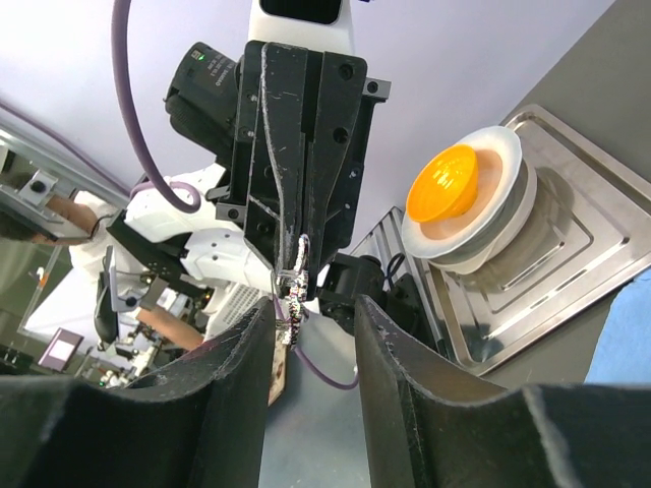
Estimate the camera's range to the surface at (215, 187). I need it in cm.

That's 37.2 centimeters.

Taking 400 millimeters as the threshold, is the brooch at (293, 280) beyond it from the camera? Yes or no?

no

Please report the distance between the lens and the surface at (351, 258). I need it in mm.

Estimated at 501 millimeters.

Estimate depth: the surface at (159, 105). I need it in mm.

Somewhere near 669 millimeters.

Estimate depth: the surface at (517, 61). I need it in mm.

The surface at (517, 61) sits about 640 millimeters away.

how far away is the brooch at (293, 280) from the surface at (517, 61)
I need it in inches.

It's about 26.3 inches.

